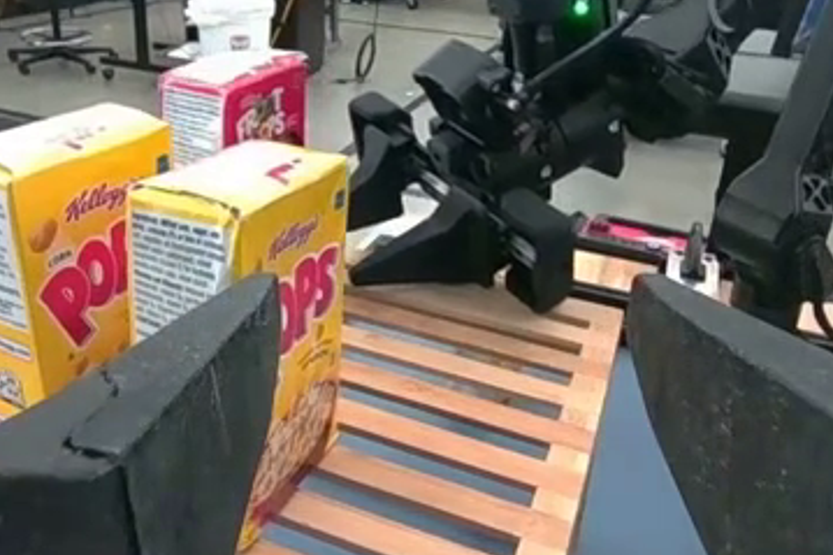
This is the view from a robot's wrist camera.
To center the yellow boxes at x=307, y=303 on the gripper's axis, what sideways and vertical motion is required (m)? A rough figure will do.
left: 0.04, down: 0.07

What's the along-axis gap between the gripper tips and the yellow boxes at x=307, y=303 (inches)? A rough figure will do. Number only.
5

